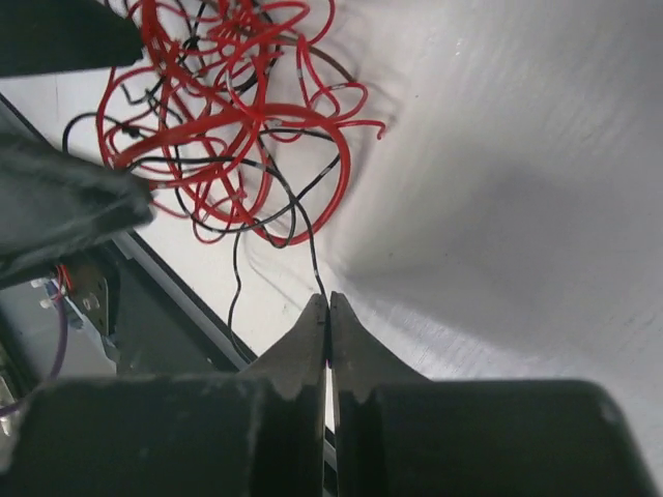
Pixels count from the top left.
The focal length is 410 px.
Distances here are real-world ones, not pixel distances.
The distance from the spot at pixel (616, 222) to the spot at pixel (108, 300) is 12.3 in.
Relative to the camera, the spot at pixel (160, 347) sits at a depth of 11.0 in.
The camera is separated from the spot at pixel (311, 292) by 6.8 in.
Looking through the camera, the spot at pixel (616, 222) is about 3.8 in away.
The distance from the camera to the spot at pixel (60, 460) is 1.2 in.
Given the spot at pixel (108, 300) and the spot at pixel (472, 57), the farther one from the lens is the spot at pixel (108, 300).
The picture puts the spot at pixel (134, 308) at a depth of 11.3 in.
